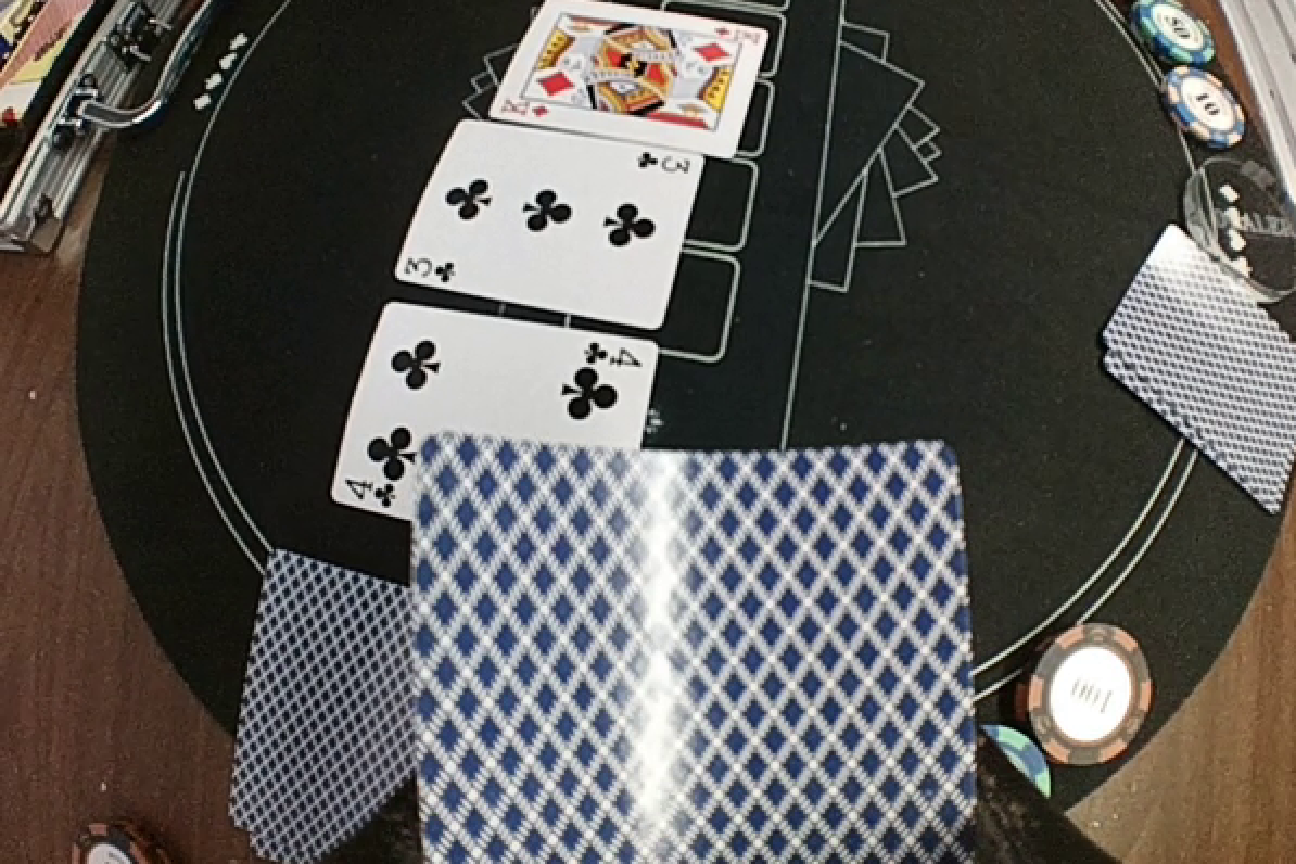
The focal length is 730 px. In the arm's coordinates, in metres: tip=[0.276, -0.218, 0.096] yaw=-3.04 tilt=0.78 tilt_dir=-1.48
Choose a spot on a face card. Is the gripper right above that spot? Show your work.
Face card: at (604, 70)
Where the gripper would land: (721, 748)
Error right in the picture ~ -0.039 m
Error up in the picture ~ 0.195 m
Picture right, in the arm's axes = (cos(yaw), sin(yaw)) = (cos(-3.04), sin(-3.04)) = (-0.995, -0.101)
Picture up, in the arm's axes = (-sin(yaw), cos(yaw)) = (0.101, -0.995)
Move = error right * picture right + error up * picture up = -0.039 * (-0.995, -0.101) + 0.195 * (0.101, -0.995) = (0.058, -0.190) m
New position = tip + move = (0.276, -0.218) + (0.058, -0.190) = (0.334, -0.408) m
Length of the move = sqrt(0.058**2 + (-0.190)**2) = 0.199 m
Lined up (within 0.02 m)? 0.199 >= 0.02, so no
